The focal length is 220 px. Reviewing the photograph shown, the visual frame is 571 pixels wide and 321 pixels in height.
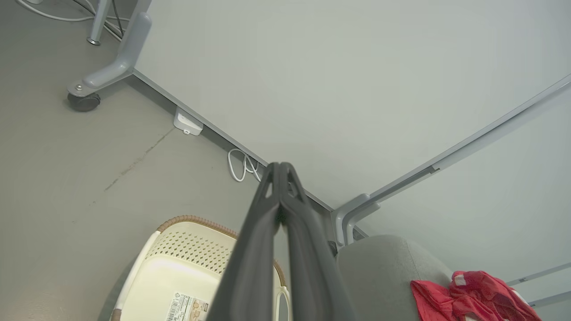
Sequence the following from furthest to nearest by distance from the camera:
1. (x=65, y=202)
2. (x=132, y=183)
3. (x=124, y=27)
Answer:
(x=124, y=27) → (x=132, y=183) → (x=65, y=202)

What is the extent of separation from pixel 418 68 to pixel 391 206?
22.65 inches

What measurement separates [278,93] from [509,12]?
614 mm

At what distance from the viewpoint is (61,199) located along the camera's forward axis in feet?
1.339

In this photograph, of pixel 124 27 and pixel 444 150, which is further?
pixel 124 27

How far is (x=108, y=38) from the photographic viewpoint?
29.72 inches

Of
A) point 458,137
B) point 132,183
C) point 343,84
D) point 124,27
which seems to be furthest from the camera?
point 124,27

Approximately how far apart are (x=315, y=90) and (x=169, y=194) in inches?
19.72

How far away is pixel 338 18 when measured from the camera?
21.13 inches

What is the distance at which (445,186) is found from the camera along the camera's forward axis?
0.832 metres

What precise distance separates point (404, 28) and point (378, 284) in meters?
0.654

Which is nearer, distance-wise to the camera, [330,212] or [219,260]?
[219,260]

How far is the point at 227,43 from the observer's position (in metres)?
0.587

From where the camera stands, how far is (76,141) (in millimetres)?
489

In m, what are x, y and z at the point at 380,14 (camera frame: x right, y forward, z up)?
(0.233, 0.525, 0.344)

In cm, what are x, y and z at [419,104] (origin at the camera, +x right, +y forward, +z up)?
(40.5, 65.4, 14.9)

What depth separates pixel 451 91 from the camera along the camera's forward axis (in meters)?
0.620

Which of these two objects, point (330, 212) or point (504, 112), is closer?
point (504, 112)

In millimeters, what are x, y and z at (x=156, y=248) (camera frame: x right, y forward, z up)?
(-260, 432, -191)

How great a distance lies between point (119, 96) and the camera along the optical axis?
25.30 inches

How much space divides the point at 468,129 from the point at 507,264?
97.6cm

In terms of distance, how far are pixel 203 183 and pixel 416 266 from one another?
0.630 meters

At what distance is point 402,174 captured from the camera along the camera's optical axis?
82.0 cm
